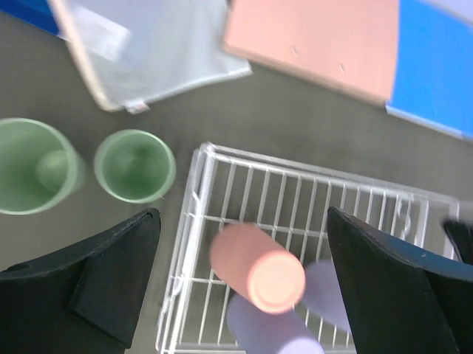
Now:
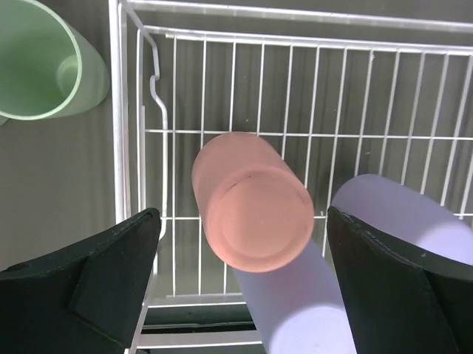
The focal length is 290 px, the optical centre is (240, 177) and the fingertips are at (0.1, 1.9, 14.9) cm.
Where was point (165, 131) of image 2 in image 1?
[197, 215]
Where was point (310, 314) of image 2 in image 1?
[300, 345]
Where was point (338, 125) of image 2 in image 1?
[308, 224]
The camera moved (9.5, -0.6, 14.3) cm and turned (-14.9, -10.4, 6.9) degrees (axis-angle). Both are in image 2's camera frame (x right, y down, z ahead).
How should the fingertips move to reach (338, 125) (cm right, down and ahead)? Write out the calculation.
Match in image 1: (308, 224)
Lens distortion: small
Without the rotation = (308, 224) rotated by (14.9, 10.4, -6.9) degrees = (367, 136)
Parallax in x = 367 - 338 = 29 px
Pixels from centre = 367 - 240 = 127 px
Depth = (focal length × move right - pixels from centre × move ahead) / parallax = (290 × 9.5 - 127 × 14.3) / 29 = (2755 - 1816.1) / 29 = 938.9 / 29 = 32.4 cm
Right of the camera ≈ 11.1 cm
Down from the camera ≈ -5.8 cm
From the fingertips = (right, down, depth) - fingertips = (11.1, -5.8, 32.4) - (0.1, 1.9, 14.9) = (11.0, -7.7, 17.5) cm
Between the fingers? no
